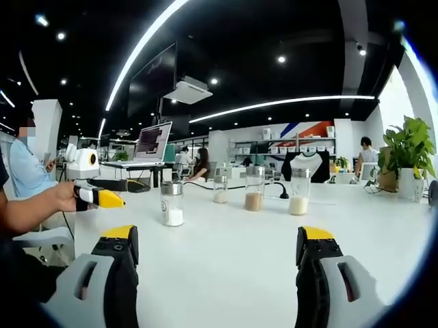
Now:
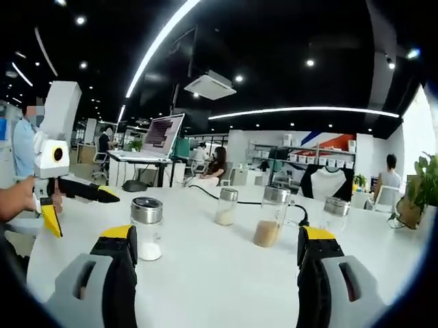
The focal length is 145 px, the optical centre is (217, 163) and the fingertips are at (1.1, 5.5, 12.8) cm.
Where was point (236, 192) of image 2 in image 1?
[226, 176]
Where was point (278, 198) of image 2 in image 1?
[257, 173]
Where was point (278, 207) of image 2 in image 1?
[258, 180]
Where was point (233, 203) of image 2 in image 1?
[225, 187]
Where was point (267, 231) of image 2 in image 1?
[254, 199]
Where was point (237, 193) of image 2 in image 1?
[226, 178]
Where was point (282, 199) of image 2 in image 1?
[260, 173]
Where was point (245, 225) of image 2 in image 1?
[236, 201]
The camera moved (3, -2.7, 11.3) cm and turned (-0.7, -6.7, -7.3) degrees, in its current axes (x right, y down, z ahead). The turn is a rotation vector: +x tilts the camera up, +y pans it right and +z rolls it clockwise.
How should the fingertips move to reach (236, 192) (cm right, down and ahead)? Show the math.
Same point in image 1: (226, 176)
Lens distortion: too large to triangulate
Depth ~ 33.7 cm
Right of the camera ~ 4.5 cm
Down from the camera ~ 6.9 cm
From the fingertips = (right, down, depth) - fingertips = (4.5, 6.9, 33.7) - (1.1, 5.5, 12.8) = (3.4, 1.4, 20.9) cm
If I closed now, would that point be between the fingertips? no
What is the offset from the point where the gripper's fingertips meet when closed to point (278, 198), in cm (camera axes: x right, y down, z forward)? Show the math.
Same point in image 1: (257, 173)
Lens distortion: too large to triangulate
Depth ~ 24.2 cm
Right of the camera ~ 11.2 cm
Down from the camera ~ 6.4 cm
From the fingertips = (right, down, depth) - fingertips = (11.2, 6.4, 24.2) - (1.1, 5.5, 12.8) = (10.1, 0.9, 11.4) cm
If I closed now, would that point be between the fingertips? no
